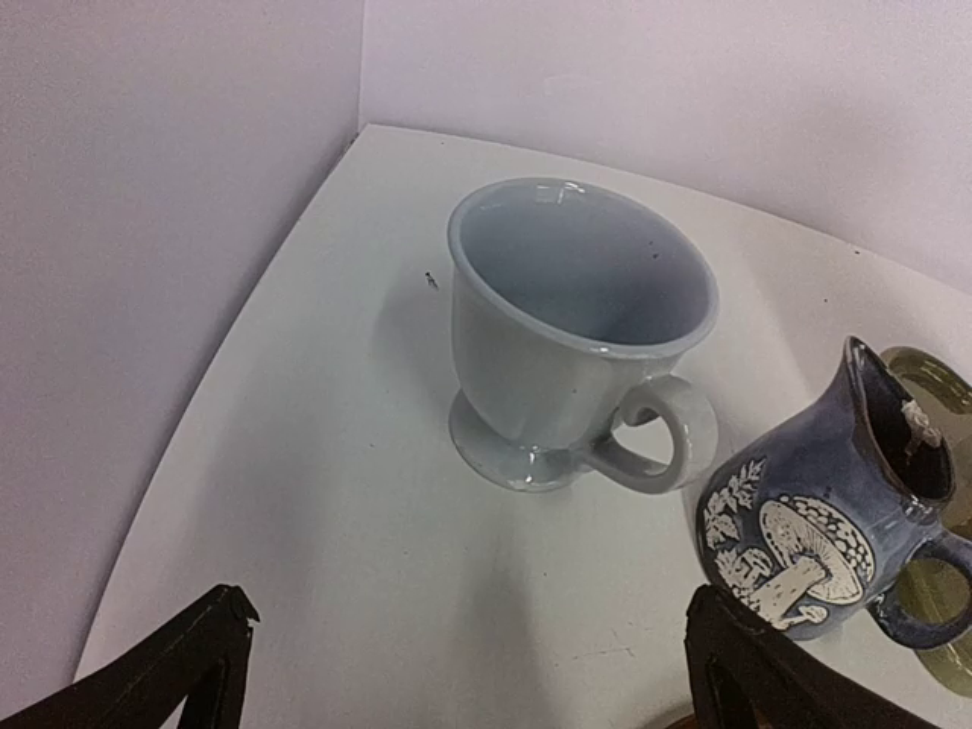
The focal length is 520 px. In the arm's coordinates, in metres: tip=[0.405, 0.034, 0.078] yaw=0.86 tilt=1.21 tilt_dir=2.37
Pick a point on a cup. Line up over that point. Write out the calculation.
Cup: pixel (582, 295)
Where the gripper would land: (435, 676)
Error right in the picture ≈ 0.046 m
Error up in the picture ≈ 0.125 m
Picture right, in the arm's axes = (cos(yaw), sin(yaw)) = (cos(0.86), sin(0.86)) = (0.652, 0.758)
Picture up, in the arm's axes = (-sin(yaw), cos(yaw)) = (-0.758, 0.652)
Move = error right × picture right + error up × picture up = 0.046 × (0.652, 0.758) + 0.125 × (-0.758, 0.652) = (-0.065, 0.116) m
New position = tip + move = (0.405, 0.034) + (-0.065, 0.116) = (0.340, 0.150) m
Distance to move = √((-0.065)² + 0.116²) = 0.133 m
Lined up already (within 0.02 m)? 0.133 ≥ 0.02, so no
